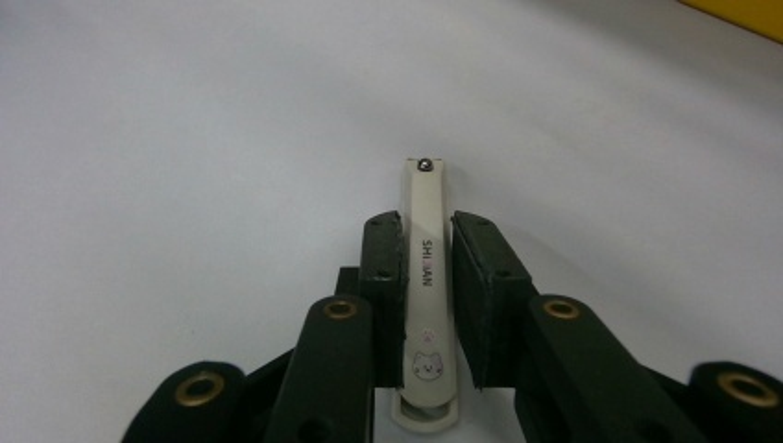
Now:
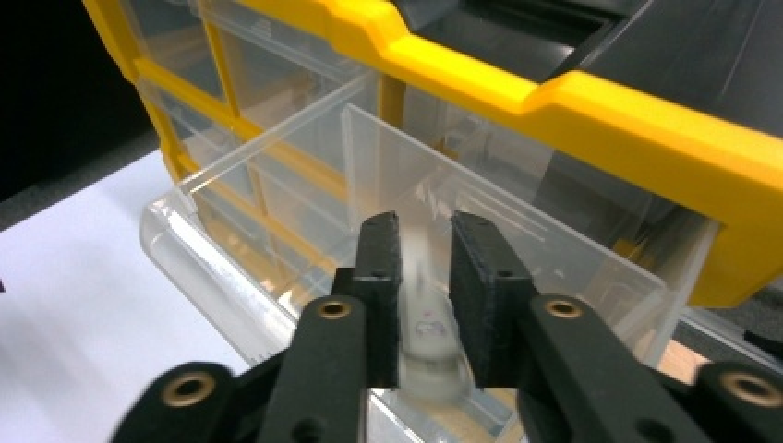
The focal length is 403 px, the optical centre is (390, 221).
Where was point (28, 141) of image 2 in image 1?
out of view
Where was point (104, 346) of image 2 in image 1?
out of view
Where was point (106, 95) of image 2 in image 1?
out of view
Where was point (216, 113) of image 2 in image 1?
out of view
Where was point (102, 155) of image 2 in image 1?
out of view
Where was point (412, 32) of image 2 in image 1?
out of view
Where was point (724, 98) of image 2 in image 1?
out of view
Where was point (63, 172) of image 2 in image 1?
out of view
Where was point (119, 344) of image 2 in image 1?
out of view
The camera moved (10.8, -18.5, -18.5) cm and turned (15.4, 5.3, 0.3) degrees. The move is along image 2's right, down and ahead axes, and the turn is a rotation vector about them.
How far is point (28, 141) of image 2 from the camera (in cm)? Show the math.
Match in image 1: out of view, so can't triangulate
Depth ~ 107.2 cm
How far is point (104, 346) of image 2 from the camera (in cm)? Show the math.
Match in image 1: out of view, so can't triangulate
Depth ~ 37.7 cm
